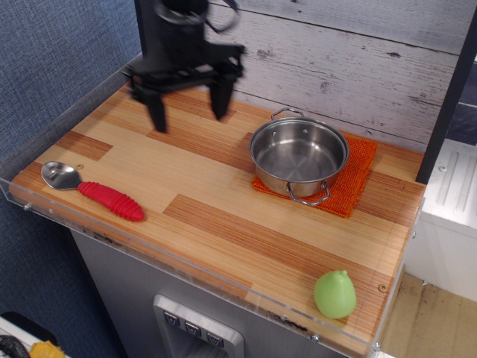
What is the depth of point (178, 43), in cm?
35.0
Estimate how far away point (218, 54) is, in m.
0.38
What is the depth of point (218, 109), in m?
0.41
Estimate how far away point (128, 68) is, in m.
0.36
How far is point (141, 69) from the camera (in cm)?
36.3
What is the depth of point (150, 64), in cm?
36.8
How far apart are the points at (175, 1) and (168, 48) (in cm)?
3.9
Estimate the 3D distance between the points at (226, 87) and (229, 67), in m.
0.02
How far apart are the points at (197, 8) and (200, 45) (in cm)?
3.0
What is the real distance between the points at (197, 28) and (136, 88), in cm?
7.3
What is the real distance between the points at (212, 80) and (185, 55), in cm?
4.2
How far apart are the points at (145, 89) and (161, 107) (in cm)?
2.1
